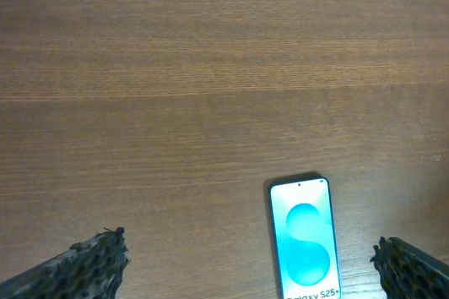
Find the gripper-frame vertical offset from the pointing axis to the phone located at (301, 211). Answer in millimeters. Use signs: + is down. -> 136
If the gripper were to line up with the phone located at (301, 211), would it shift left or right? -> right
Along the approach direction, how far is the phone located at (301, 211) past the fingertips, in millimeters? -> 194
